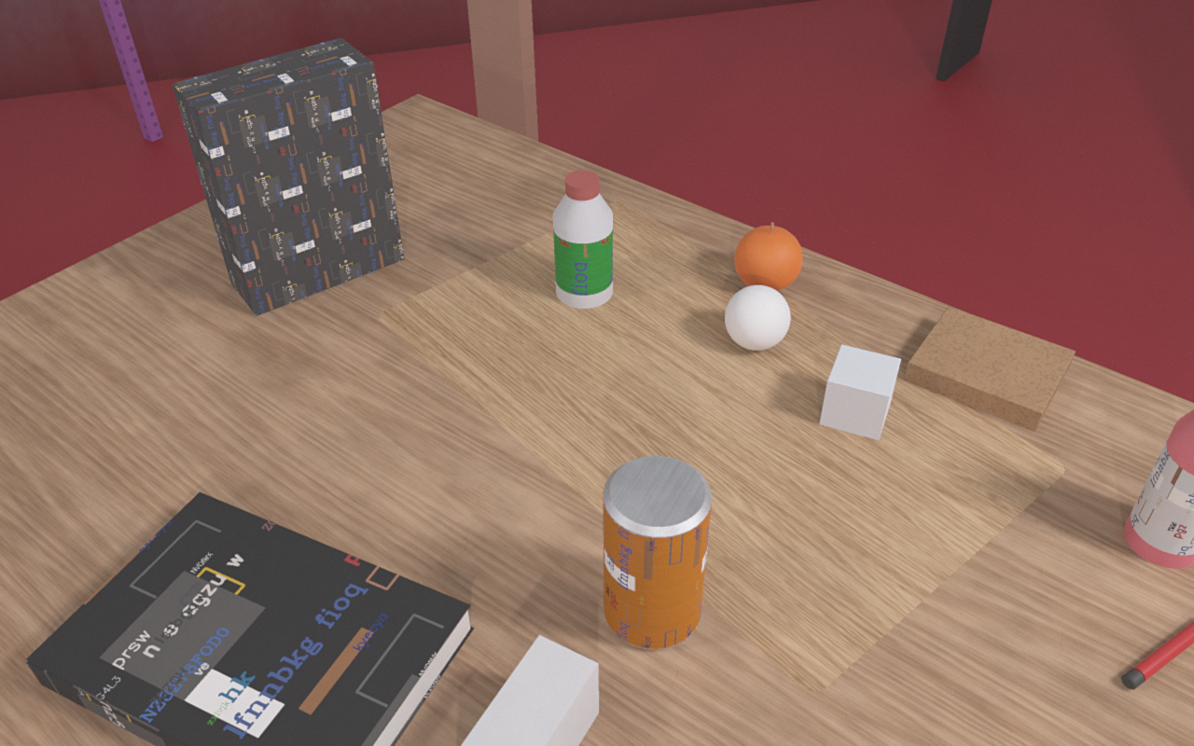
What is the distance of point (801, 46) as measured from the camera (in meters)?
3.610

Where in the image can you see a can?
(655, 550)

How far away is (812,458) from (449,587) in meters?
0.300

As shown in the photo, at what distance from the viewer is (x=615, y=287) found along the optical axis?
0.988 metres

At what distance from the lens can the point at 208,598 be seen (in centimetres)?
68.8

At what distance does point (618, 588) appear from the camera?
654 millimetres

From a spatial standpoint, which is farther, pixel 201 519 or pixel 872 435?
pixel 872 435

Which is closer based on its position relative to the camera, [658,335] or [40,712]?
[40,712]

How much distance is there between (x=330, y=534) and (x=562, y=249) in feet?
1.077

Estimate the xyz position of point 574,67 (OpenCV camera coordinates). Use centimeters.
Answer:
(-7.7, -102.9, 349.6)

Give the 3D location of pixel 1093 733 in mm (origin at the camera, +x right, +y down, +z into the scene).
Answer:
(305, 222, 638)

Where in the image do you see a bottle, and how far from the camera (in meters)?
(583, 243), 0.917 meters

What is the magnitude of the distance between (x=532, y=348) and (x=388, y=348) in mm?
128

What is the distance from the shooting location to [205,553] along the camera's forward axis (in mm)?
716

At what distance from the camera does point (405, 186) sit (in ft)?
3.715

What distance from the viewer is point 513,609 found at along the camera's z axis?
2.333ft

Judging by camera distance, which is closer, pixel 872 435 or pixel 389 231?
pixel 872 435

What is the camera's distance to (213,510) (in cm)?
74.6

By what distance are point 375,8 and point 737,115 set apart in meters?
1.281
